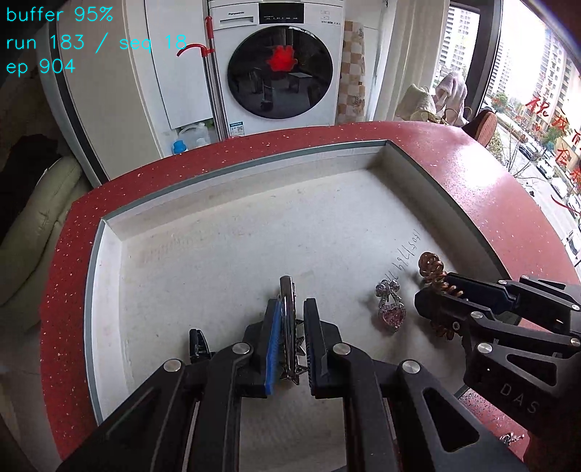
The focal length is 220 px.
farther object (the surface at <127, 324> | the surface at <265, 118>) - the surface at <265, 118>
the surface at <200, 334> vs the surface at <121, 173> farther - the surface at <121, 173>
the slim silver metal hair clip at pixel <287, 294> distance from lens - 5 inches
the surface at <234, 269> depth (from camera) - 6 inches
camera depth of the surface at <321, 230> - 7 inches
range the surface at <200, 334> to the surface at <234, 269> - 2 inches
